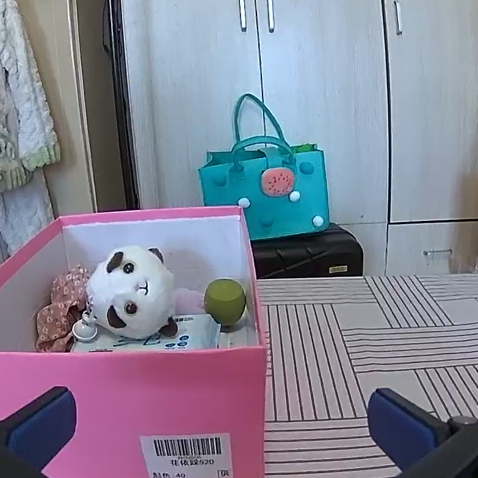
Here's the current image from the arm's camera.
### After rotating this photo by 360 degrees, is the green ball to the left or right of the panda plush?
right

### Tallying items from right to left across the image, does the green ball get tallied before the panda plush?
yes

